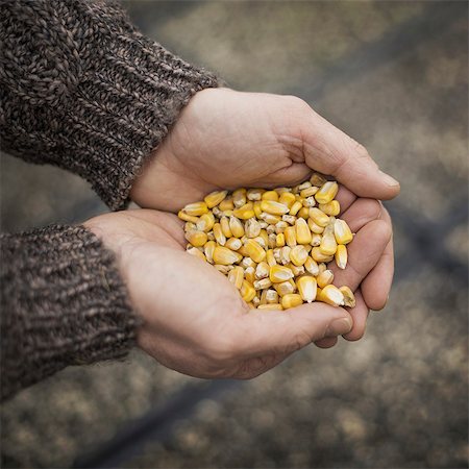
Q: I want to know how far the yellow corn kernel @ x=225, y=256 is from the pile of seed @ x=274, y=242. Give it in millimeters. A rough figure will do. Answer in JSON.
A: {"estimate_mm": 26}
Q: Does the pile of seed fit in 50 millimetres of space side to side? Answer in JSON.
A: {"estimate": false}
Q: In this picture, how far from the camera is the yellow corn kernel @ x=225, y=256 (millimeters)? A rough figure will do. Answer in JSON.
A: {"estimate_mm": 481}
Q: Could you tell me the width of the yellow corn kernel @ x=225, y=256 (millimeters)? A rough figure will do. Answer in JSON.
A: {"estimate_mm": 8}
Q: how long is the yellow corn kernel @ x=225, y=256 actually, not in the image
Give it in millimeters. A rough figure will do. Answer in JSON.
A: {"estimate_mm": 13}
